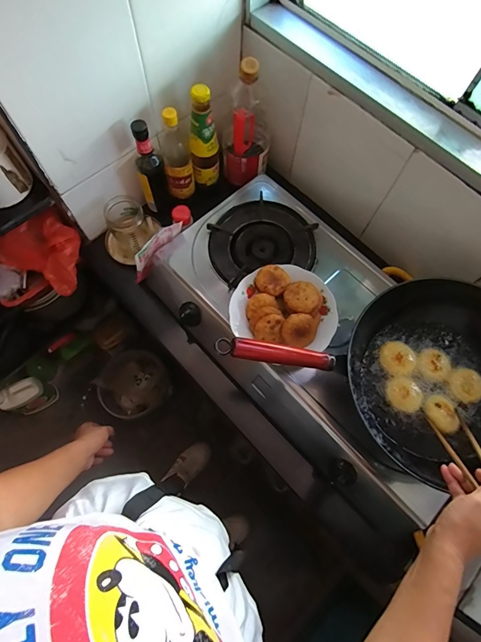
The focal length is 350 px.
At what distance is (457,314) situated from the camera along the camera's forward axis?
22.60 inches

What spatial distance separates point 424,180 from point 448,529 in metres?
0.57

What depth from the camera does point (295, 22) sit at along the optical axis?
689 millimetres

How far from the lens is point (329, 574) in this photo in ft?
3.75

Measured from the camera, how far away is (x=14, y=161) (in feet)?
2.08

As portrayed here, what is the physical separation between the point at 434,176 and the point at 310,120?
29.8cm

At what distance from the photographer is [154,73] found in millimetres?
660

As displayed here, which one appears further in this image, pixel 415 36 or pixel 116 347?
pixel 116 347

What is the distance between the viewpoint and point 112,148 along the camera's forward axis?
2.324 ft

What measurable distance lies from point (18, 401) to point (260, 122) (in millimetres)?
1101

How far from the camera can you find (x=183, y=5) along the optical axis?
2.002 feet

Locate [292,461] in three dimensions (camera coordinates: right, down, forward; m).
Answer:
(0.148, 0.401, 0.996)

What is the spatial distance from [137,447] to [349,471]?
91.3 centimetres

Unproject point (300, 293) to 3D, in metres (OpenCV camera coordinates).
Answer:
(0.110, -0.051, 0.639)

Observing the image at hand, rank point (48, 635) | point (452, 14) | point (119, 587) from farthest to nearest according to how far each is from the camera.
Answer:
point (452, 14) > point (119, 587) > point (48, 635)

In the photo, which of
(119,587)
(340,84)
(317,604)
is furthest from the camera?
(317,604)

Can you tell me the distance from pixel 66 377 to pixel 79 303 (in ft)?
1.27

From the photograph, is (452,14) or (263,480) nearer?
(452,14)

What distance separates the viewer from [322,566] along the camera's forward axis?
3.788ft

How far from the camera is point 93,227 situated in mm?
817

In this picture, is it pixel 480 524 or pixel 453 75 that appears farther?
pixel 453 75

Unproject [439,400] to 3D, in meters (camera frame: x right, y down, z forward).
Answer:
(0.341, 0.136, 0.598)

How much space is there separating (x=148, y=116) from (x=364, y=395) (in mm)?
688
